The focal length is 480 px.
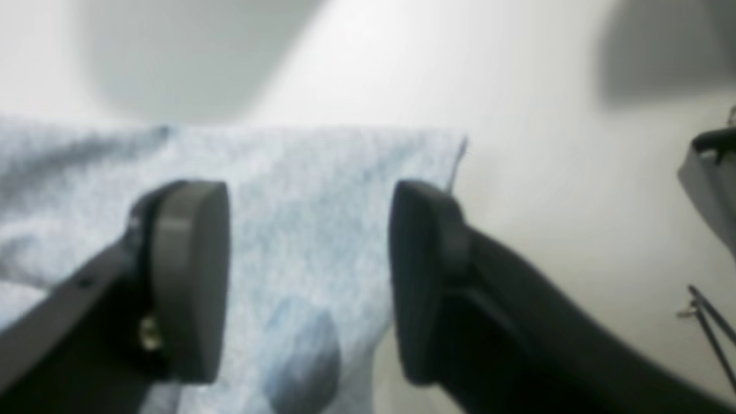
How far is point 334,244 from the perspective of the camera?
0.586ft

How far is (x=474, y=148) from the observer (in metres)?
0.22

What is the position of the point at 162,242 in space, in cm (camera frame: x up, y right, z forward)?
(-0.6, -3.5, 7.8)

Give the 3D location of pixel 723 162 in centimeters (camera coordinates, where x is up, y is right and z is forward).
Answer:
(1.9, 15.4, 23.5)

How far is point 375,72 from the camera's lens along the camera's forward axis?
21.2 cm

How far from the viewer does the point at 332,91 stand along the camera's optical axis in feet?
0.67

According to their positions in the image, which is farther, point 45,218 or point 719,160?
point 719,160

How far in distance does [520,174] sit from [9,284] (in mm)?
203

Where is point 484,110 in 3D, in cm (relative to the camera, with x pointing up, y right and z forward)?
(4.2, 5.0, 22.4)

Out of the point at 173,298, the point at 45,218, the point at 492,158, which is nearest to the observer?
the point at 173,298

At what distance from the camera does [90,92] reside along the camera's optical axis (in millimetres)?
175

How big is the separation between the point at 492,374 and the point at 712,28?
25.6 cm

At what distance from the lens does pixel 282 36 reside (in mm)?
201

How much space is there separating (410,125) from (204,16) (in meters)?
0.10

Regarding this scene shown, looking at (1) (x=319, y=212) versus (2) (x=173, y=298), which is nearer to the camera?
(2) (x=173, y=298)

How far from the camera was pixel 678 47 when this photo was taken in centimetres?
25.1

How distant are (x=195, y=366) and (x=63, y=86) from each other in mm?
142

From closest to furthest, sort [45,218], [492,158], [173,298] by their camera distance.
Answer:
1. [173,298]
2. [45,218]
3. [492,158]

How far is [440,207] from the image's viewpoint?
0.292 ft

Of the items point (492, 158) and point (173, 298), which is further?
point (492, 158)

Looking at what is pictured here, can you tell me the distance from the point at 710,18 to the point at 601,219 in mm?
114

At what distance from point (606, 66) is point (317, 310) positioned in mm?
176

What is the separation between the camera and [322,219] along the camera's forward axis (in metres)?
0.18
